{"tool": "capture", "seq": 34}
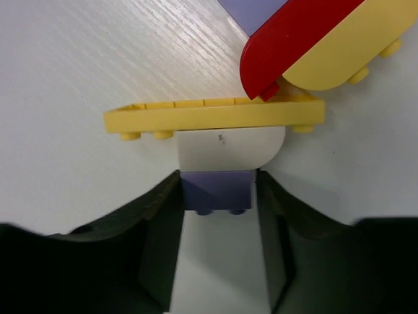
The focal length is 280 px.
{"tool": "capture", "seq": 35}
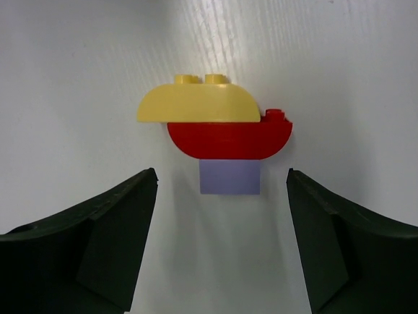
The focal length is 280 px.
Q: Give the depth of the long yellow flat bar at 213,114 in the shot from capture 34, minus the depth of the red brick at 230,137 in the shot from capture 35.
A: -2.1cm.
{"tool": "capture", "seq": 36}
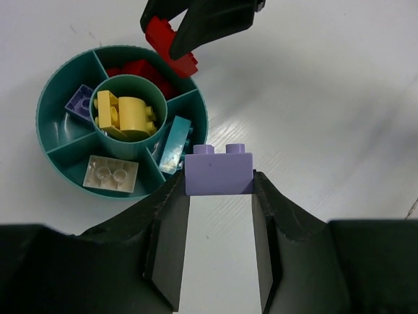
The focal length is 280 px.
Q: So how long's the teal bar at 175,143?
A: About 6.3cm.
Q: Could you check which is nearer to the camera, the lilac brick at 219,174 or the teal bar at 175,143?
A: The lilac brick.
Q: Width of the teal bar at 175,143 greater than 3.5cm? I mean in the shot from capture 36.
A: No.
